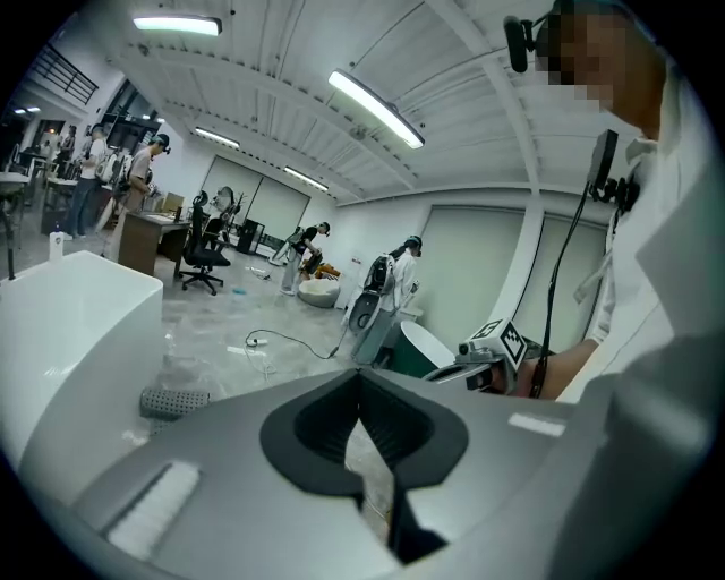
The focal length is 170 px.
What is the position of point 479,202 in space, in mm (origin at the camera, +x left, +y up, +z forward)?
(-1711, 1216, 2008)

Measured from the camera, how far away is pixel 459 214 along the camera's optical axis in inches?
91.44

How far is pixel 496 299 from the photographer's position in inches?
65.96

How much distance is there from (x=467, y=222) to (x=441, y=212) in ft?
1.831

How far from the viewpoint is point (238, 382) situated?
0.961 m

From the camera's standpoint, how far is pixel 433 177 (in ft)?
8.061

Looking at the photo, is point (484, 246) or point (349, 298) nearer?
point (484, 246)

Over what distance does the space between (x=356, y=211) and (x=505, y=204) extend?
371.7 centimetres

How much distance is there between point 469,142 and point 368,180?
255.6cm

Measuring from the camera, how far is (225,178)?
3.899m

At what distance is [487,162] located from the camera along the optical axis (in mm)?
1557

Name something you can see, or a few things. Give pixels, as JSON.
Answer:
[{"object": "mat", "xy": [175, 400]}]

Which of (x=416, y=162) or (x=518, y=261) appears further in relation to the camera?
(x=416, y=162)

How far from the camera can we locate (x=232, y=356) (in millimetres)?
1147

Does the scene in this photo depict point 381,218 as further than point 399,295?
Yes

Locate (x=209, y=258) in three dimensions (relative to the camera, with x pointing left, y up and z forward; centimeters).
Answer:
(183.6, 34.1, 166.3)

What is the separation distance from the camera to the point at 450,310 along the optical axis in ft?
6.996

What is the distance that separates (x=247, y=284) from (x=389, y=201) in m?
3.383
